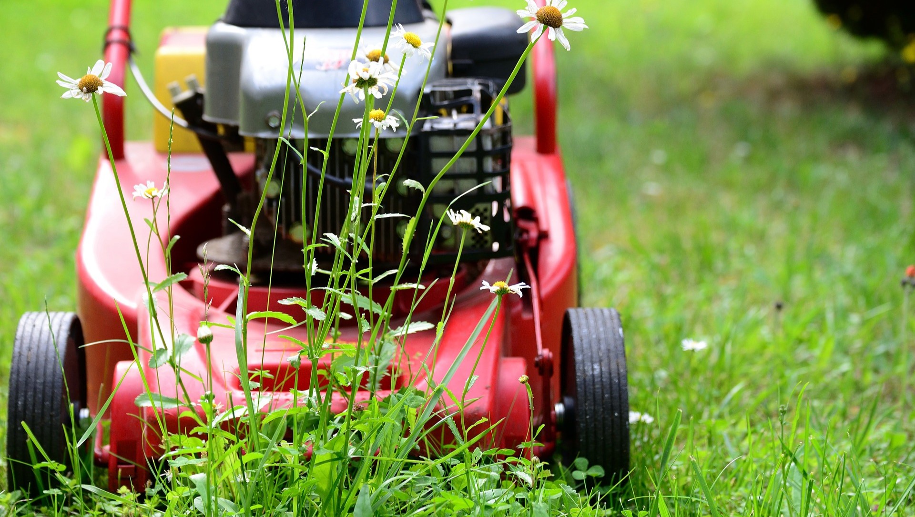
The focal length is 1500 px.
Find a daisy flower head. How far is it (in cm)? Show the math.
Location: (90, 83)
Opposite edges: (57, 83), (119, 86)
Apparent size = √((119 − 57)² + (86 − 83)²) = 62 px
Physical size ≈ 4.4 cm
Depth = focal length × physical size / apparent size = 1500 × 4.4 / 62 = 106.5 cm
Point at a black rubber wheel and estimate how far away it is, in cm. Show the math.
Location: (43, 392)
Opposite edges: (28, 491), (56, 312)
Apparent size = √((56 − 28)² + (491 − 312)²) = 181 px
Physical size ≈ 16.7 cm
Depth = focal length × physical size / apparent size = 1500 × 16.7 / 181 = 138.4 cm
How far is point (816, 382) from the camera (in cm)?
183.0
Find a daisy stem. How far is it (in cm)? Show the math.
Location: (122, 196)
Opposite edges: (92, 95), (151, 309)
Apparent size = √((151 − 92)² + (309 − 95)²) = 222 px
Physical size ≈ 16.1 cm
Depth = focal length × physical size / apparent size = 1500 × 16.1 / 222 = 108.8 cm
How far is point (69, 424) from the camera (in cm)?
141.7
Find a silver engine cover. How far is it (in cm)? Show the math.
Location: (320, 81)
Opposite edges: (207, 83), (445, 67)
Apparent size = √((445 − 207)² + (83 − 67)²) = 239 px
Physical size ≈ 22.9 cm
Depth = focal length × physical size / apparent size = 1500 × 22.9 / 239 = 143.7 cm
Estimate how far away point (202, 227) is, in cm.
173.9
